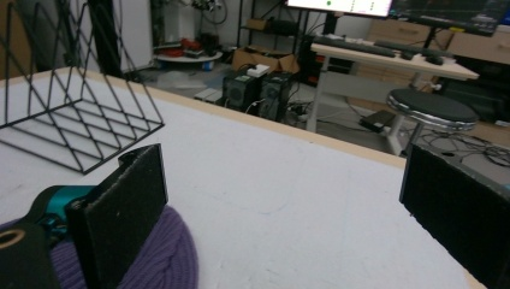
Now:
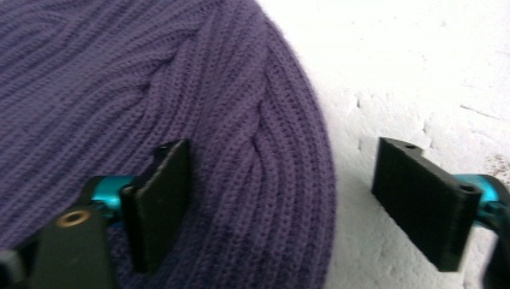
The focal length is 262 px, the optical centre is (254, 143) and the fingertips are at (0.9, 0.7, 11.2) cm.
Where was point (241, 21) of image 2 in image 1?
[173, 223]
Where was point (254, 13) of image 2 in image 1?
[178, 221]
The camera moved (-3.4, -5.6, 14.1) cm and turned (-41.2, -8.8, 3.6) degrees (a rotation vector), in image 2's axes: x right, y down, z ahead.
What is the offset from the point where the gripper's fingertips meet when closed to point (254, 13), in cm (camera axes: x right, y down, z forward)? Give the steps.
Match in image 1: (178, 221)
Lens distortion: small
With the camera's turn undone = (178, 221) rotated by (41.2, 8.8, -3.6) degrees = (218, 27)
Parallax in x = 218 − 254 = -36 px
Pixels from centre = 218 − 254 = -36 px
Depth = (focal length × move right − pixels from centre × move ahead) / parallax = (262 × (-3.4) − (-36) × 14.1) / (-36) = (-890.8 − (-507.6)) / (-36) = -383.2 / (-36) = 10.6 cm
Right of the camera = (x − centre x) × depth / focal length = (254 − 254) × 10.6 / 262 = 0.0 cm
Down from the camera = (y − centre y) × depth / focal length = (13 − 143) × 10.6 / 262 = -5.3 cm
Offset = (right, down, depth) − fingertips = (0.0, -5.3, 10.6) − (0.9, 0.7, 11.2) = (-0.9, -6.0, -0.6) cm
Between the fingers? no
